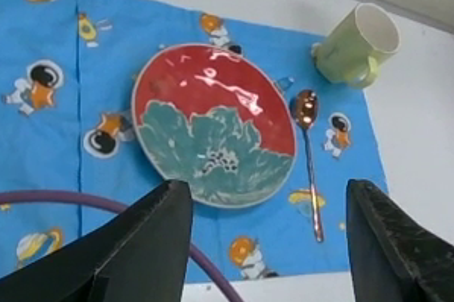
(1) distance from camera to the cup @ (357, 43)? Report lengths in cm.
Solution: 79.7 cm, roughly.
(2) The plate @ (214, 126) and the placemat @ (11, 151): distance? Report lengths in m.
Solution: Somewhere around 0.231 m.
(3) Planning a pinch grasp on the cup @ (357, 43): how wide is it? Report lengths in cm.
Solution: That'd be about 12.2 cm.
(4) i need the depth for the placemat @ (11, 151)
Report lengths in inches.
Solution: Around 22.9 in.
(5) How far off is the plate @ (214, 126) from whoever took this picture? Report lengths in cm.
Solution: Around 72.0 cm.
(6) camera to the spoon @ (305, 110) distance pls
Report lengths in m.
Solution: 0.817 m or so.
